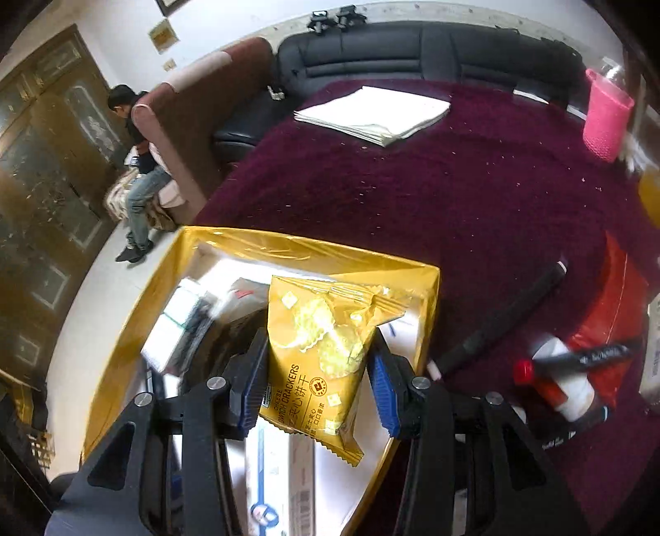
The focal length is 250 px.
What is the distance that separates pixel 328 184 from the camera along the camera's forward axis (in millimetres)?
262

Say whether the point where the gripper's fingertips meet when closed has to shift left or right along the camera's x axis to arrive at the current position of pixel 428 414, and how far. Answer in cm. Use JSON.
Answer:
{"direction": "right", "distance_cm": 3.1}

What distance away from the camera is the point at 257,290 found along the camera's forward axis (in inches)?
6.30

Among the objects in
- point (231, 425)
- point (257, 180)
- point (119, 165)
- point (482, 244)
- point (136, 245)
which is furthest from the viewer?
point (119, 165)

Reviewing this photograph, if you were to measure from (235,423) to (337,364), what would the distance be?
0.150 ft

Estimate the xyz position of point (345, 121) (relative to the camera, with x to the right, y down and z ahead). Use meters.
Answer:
(0.038, -0.210, 0.309)

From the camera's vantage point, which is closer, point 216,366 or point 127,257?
point 216,366

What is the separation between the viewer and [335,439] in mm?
88

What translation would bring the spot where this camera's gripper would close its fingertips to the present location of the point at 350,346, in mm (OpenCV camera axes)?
(11, -7, -33)

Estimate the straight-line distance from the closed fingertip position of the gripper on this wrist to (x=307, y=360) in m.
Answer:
0.030

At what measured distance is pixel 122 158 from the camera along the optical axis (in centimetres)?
194.4

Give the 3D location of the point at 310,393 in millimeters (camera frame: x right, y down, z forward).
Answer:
(-3, 49, 96)

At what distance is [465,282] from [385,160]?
167 millimetres

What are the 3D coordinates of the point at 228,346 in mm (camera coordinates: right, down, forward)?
(-58, 48, 153)

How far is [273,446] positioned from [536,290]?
0.213 meters

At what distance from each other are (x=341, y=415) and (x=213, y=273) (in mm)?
183

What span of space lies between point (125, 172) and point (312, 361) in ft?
8.504

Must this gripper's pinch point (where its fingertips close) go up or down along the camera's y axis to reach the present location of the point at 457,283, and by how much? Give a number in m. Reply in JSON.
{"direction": "up", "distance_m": 0.028}

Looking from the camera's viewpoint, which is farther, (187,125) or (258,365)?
(187,125)

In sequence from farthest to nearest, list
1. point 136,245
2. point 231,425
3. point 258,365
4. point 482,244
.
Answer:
point 136,245 → point 482,244 → point 258,365 → point 231,425

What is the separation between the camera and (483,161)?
0.741 ft

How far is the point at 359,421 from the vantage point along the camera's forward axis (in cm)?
13.6

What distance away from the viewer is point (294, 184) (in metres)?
0.275

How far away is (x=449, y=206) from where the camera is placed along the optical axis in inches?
8.15

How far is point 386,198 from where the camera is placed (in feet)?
0.757

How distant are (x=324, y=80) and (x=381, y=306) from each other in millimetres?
1353

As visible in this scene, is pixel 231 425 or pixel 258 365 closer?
pixel 231 425
